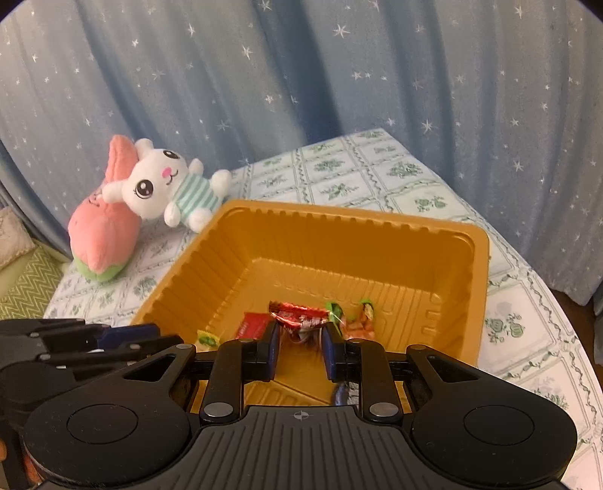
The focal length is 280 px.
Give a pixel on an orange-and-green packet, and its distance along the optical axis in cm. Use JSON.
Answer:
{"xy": [362, 324], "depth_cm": 21.2}

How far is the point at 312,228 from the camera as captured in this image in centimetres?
26.5

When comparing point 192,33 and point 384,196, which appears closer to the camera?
point 384,196

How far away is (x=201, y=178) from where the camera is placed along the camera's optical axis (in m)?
0.409

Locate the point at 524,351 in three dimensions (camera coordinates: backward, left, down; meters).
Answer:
(-0.168, -0.183, 0.074)

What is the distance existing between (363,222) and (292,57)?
0.451m

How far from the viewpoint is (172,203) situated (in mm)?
376

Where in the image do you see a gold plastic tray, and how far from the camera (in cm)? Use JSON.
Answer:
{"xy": [339, 230], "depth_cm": 24.9}

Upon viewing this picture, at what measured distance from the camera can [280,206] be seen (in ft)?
0.908

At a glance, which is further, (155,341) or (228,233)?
(228,233)

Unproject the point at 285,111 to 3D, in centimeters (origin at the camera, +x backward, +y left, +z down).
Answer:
(-48.1, 2.8, -28.2)

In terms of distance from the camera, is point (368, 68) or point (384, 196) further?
point (368, 68)

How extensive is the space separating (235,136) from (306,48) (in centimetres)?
26.8

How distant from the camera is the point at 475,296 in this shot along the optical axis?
6.06 inches

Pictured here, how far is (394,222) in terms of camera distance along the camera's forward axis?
0.710 ft

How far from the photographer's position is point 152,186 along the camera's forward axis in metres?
0.353

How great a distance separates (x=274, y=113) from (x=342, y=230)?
35.5 cm

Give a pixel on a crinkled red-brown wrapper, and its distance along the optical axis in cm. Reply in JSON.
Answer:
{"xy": [302, 320], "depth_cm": 23.3}

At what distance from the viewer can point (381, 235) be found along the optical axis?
0.750 feet

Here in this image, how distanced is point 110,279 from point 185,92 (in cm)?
43.9
